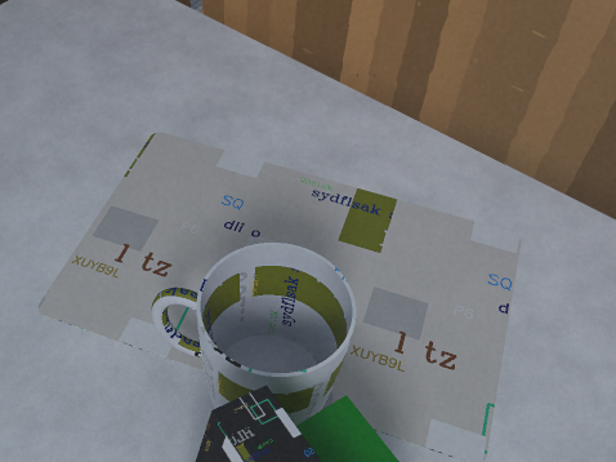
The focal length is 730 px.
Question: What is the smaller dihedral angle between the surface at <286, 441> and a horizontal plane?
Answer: 12 deg.

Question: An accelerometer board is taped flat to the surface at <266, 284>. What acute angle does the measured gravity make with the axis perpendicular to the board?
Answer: 87 deg.

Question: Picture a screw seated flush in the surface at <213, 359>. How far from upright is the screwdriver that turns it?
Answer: 88 deg.

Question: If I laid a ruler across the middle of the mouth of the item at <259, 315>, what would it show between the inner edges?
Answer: 86 millimeters.

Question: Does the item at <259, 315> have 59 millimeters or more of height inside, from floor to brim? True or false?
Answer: True.

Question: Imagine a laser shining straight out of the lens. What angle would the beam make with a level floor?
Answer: 50 deg.

